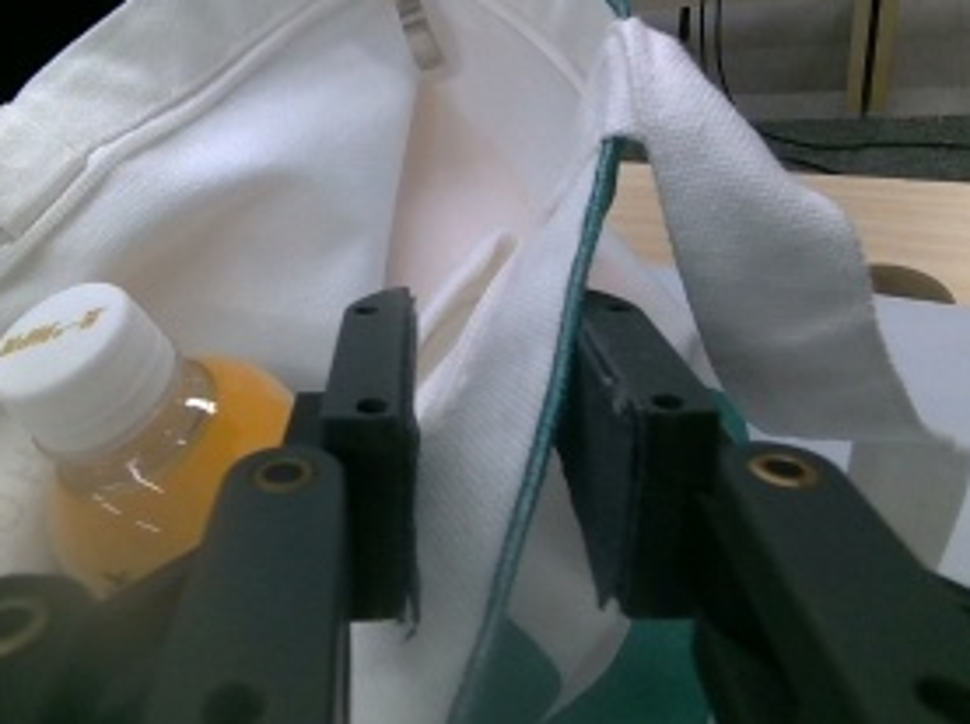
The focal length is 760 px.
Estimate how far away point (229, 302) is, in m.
0.20
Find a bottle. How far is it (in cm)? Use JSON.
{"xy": [145, 417], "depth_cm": 14.6}
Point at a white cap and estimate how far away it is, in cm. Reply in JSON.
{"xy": [82, 365], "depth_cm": 13.6}
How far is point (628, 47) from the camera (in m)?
0.11
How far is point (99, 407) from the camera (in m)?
0.14
